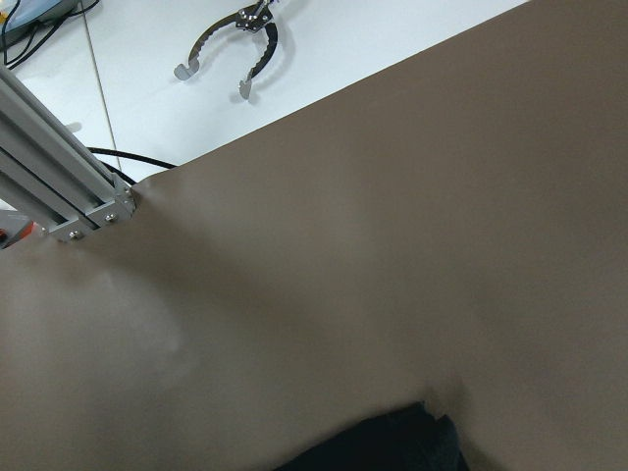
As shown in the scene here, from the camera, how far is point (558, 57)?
383mm

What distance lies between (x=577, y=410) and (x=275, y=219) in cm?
24.0

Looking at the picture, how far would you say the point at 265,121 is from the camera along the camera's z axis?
0.525m

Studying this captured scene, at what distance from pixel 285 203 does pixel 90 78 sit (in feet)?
1.395

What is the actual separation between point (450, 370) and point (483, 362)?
0.067ft

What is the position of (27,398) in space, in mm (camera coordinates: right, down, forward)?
(-215, 123, 338)

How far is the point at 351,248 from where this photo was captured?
0.339m

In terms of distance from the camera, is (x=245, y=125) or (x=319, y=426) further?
(x=245, y=125)

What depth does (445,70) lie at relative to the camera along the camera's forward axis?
1.319 ft

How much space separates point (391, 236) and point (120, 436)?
0.767ft

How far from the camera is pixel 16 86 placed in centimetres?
28.3

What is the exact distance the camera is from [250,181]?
389 millimetres

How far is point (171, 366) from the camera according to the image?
1.055ft

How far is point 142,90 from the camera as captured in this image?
59.0cm

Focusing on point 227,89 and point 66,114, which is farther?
point 66,114

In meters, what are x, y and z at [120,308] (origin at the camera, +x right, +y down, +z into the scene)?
(-0.151, 0.058, 0.351)

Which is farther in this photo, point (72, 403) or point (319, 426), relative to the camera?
point (72, 403)

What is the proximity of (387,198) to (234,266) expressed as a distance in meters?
0.130

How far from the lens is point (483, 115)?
0.372 meters

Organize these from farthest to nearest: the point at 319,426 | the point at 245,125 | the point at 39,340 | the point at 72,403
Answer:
the point at 245,125 > the point at 39,340 > the point at 72,403 > the point at 319,426

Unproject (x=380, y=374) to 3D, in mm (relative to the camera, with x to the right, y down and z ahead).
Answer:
(42, 90, 292)

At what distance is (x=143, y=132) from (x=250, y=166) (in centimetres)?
23.0

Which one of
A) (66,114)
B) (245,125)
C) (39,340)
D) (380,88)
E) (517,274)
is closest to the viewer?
(517,274)
